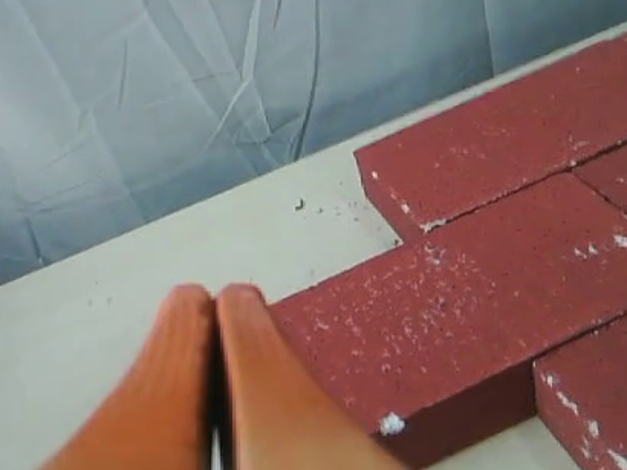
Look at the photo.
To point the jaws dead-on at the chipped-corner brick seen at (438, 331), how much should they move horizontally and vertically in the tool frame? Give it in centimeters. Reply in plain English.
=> You'd move 13.8 cm to the right and 19.4 cm down.
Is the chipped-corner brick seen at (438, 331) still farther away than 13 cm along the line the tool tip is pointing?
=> Yes
